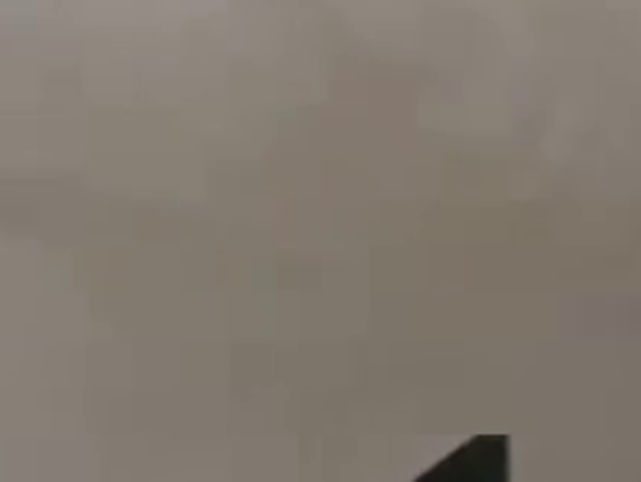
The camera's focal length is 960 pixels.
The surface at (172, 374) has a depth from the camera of 5.5 inches.
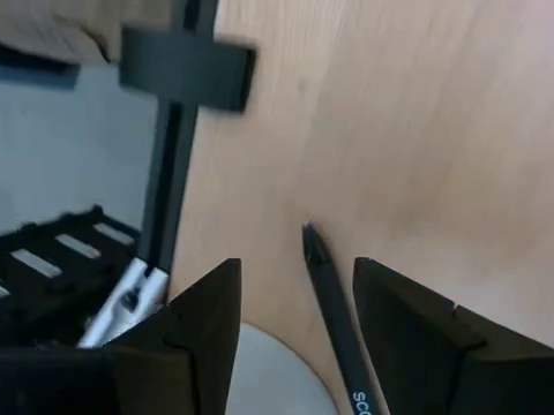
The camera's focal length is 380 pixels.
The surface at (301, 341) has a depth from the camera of 5.8 inches.
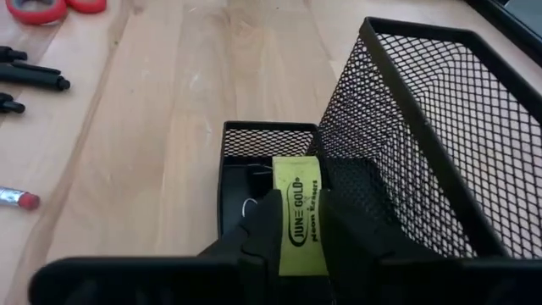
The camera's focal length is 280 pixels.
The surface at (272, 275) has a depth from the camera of 2.9 inches.
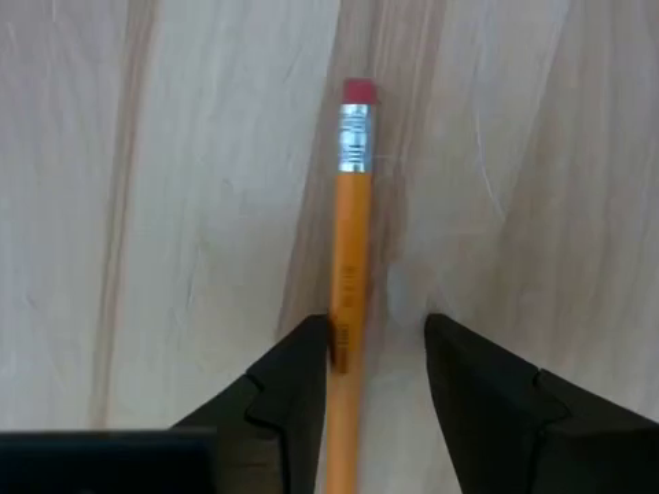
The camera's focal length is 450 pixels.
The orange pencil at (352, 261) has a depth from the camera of 3.9 inches.
